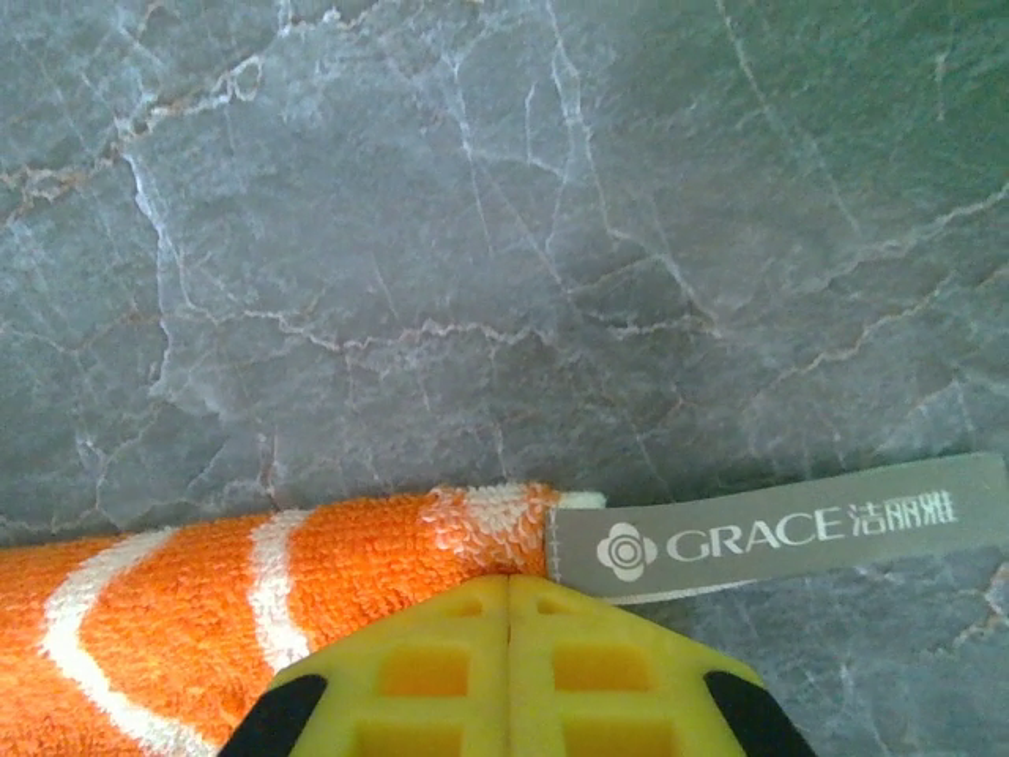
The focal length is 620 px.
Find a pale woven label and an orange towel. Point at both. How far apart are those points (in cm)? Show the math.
Pale woven label: at (625, 555), depth ≈ 8.8 cm
Orange towel: at (145, 639), depth ≈ 9.4 cm
Gap in the image plane ≈ 7.4 cm
Depth gap = 9.4 − 8.8 = 0.6 cm
Distance = √(gap in the image plane² + depth gap²) = √(7.4² + 0.6²) = 7.4 cm
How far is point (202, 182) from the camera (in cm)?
9.8
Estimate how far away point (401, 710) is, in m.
0.059
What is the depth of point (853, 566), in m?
0.088
